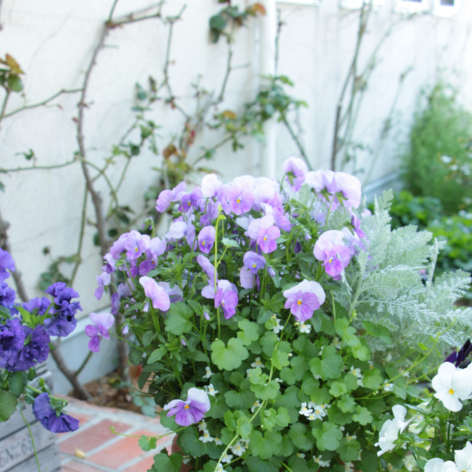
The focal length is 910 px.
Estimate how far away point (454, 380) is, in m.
0.91
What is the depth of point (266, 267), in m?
1.05
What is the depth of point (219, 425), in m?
1.08
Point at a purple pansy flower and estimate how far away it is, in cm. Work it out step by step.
Location: (62, 309)
Edge pixels: (61, 337), (64, 282)
Span in the image = sqrt((64 - 61)^2 + (337 - 282)^2) = 55 px
Physical span: about 6.5 cm
Distance = focal length * physical span / span in the image = 910 * 6.5 / 55 = 107.5 cm
